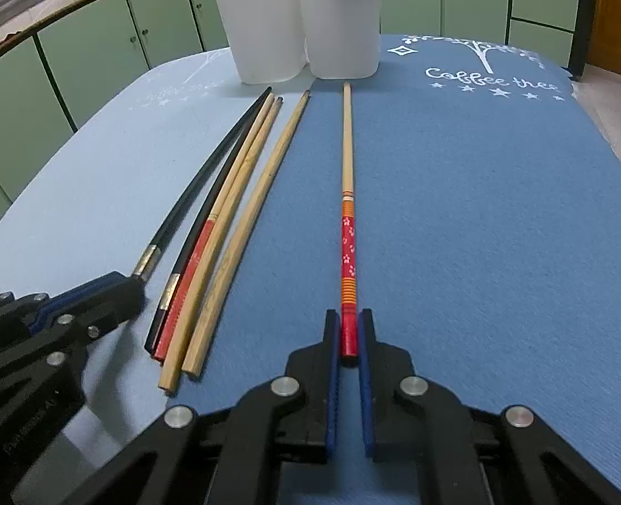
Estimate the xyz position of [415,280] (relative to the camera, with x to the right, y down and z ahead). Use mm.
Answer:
(44, 12, 138)

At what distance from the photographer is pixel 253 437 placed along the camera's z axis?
6.1 centimetres

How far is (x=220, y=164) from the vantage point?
218mm

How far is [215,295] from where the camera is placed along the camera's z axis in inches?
5.75

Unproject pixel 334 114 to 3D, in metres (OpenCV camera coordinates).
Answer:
(0.016, -0.102, 0.237)

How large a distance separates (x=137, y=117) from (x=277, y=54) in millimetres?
170

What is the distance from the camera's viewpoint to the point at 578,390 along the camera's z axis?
9.1cm

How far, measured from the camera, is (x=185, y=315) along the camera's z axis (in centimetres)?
14.1

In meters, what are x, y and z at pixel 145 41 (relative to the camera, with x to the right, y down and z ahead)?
(-0.842, -1.001, 1.289)

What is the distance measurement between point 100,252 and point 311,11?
0.812 ft

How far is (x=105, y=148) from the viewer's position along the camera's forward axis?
0.288 meters

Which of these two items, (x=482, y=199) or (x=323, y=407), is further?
(x=482, y=199)

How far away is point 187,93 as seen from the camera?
1.083 feet

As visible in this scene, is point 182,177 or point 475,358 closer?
point 475,358

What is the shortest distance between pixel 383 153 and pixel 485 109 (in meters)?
0.102

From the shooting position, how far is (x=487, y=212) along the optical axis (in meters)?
0.155

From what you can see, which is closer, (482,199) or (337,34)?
(482,199)

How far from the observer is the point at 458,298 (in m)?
0.129

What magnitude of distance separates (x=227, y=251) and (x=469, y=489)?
141 mm

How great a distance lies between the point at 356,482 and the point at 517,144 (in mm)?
212

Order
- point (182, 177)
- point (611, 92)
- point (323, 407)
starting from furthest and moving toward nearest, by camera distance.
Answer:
1. point (611, 92)
2. point (182, 177)
3. point (323, 407)

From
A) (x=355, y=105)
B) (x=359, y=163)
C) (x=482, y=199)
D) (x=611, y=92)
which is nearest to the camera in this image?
(x=482, y=199)

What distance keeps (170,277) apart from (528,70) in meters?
0.368
